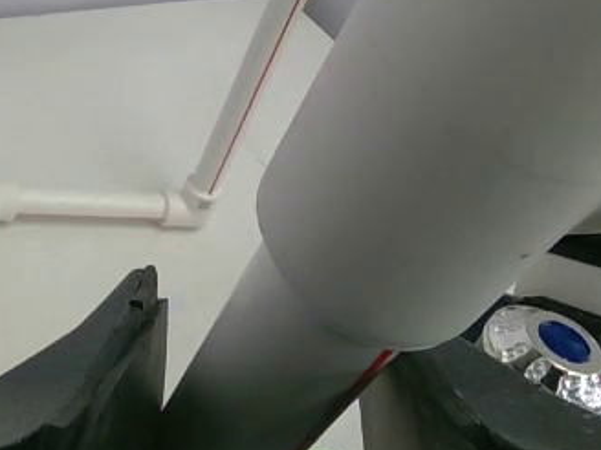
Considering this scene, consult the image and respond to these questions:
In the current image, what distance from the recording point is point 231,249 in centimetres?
65.3

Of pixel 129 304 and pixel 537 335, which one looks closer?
pixel 129 304

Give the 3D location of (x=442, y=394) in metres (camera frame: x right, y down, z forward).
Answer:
(0.017, 0.020, 0.089)

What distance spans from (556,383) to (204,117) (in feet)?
1.913

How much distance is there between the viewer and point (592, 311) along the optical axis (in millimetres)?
254

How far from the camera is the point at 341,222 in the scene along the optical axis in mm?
87

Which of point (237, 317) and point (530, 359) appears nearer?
point (237, 317)

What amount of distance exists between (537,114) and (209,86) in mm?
756

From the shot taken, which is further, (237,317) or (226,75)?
(226,75)

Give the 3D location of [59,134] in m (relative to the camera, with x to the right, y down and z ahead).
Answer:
(-0.221, -0.082, 0.656)

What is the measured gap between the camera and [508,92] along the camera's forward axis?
71mm

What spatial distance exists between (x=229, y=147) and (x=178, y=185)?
9.5cm

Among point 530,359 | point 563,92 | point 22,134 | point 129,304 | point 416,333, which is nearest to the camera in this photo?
point 563,92

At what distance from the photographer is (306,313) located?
10.0 cm

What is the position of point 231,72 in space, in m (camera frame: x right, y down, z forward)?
(-0.081, -0.174, 0.835)

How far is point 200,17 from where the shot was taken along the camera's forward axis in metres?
0.888

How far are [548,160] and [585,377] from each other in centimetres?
17.5

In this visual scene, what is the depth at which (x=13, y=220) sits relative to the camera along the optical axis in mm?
574

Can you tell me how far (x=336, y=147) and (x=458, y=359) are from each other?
0.116 ft

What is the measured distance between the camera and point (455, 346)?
0.104 meters

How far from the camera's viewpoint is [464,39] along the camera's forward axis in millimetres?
70

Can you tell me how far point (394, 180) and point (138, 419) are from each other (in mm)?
60

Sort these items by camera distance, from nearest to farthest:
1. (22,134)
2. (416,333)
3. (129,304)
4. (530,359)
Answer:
(416,333)
(129,304)
(530,359)
(22,134)
